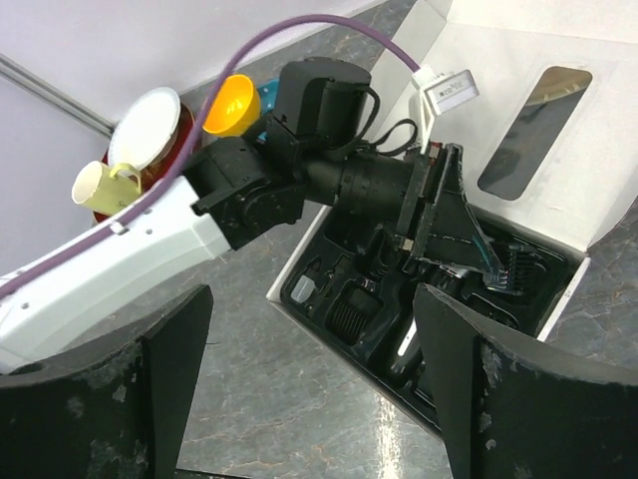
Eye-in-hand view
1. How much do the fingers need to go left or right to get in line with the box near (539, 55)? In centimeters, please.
Around 24.1 cm to the right.
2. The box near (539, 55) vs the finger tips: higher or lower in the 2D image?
The box near (539, 55) is higher in the 2D image.
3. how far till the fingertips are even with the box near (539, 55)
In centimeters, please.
The box near (539, 55) is 33.3 cm ahead.
